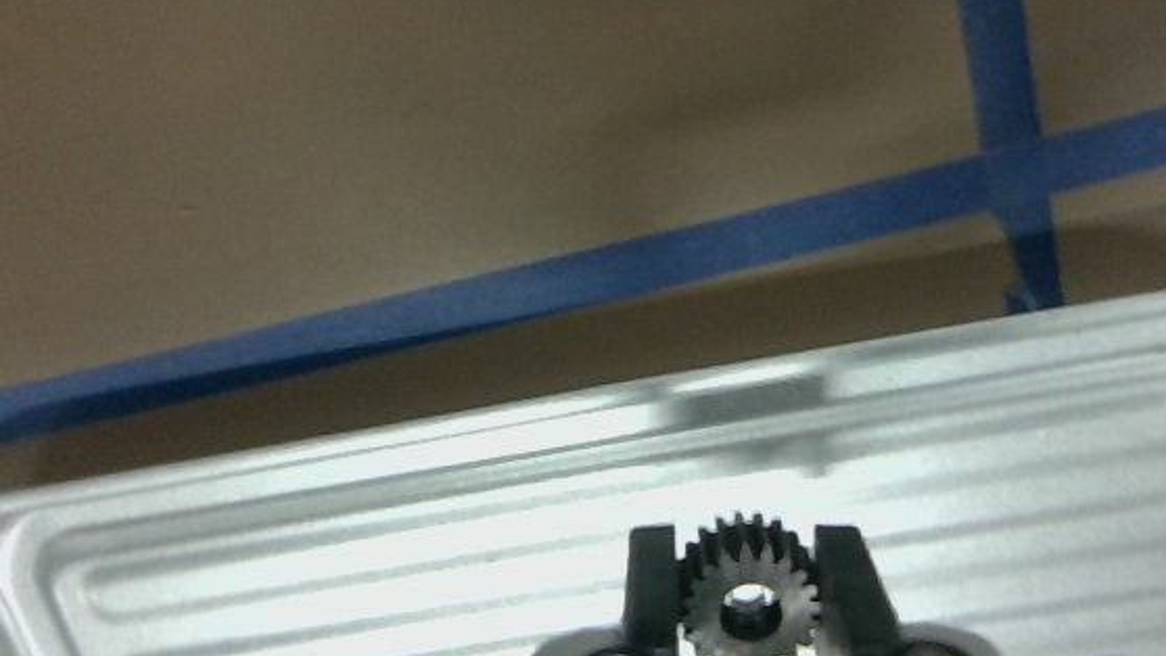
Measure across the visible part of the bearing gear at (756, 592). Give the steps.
Real size ~ 1.9 cm
Edges: (684, 597), (815, 588)
Size in the image = sqrt((815 - 684)**2 + (597 - 588)**2) = 131 px
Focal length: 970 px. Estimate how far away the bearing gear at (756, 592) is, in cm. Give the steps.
Depth = focal length * real size / size in the image = 970 * 1.9 / 131 = 14.1 cm
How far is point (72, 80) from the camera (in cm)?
16.1
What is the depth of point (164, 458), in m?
0.179
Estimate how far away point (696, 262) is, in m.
0.167
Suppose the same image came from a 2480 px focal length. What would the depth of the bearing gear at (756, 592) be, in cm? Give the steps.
Depth = focal length * real size / size in the image = 2480 * 1.9 / 131 = 36.0 cm
